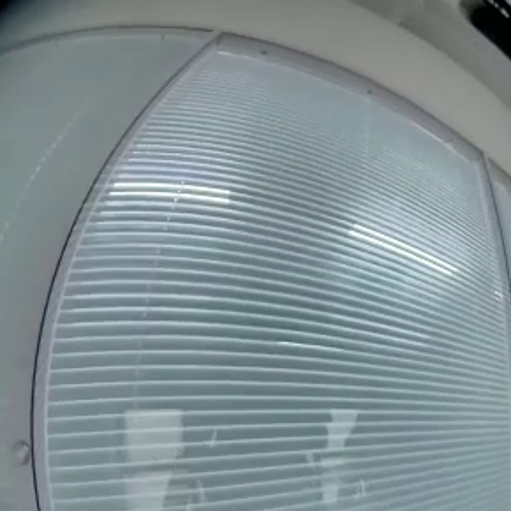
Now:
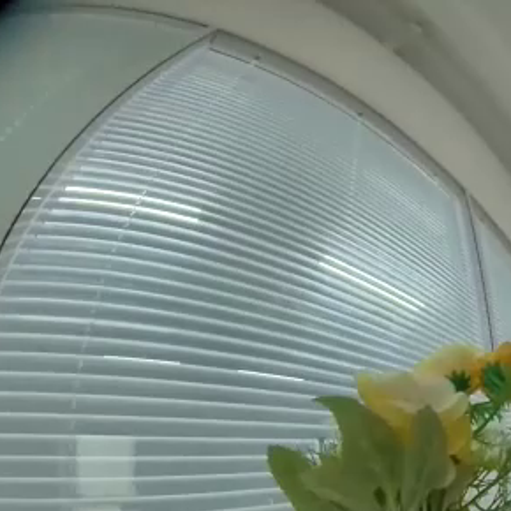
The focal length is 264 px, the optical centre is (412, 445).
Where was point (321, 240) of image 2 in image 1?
[344, 211]
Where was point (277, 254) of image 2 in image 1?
[301, 221]
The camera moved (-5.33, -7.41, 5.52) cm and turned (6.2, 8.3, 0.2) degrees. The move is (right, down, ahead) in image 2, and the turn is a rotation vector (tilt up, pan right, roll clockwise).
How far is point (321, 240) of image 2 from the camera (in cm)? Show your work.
In image 1: (344, 211)
Lens distortion: too large to triangulate
Depth by eye ≈ 40.5 cm
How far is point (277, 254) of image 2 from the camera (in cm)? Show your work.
In image 1: (301, 221)
Lens distortion: too large to triangulate
Depth by eye ≈ 34.5 cm
